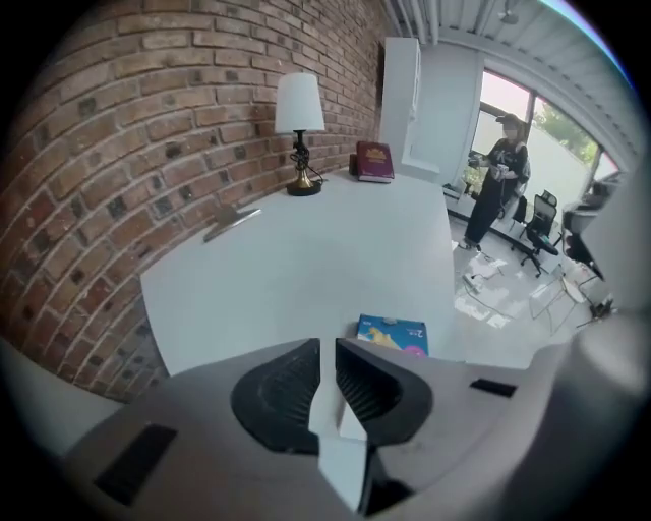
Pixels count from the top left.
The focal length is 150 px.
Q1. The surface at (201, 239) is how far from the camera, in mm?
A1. That's 337 millimetres.

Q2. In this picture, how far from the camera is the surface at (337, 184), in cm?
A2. The camera is 61.2 centimetres from the surface at (337, 184).

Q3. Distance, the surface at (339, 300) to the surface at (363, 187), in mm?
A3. Straight line: 533 millimetres.

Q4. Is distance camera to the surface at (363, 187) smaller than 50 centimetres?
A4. No

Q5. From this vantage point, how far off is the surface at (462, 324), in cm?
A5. 85.8 centimetres or so.

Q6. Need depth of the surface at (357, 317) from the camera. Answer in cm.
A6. About 20.6 centimetres from the camera.

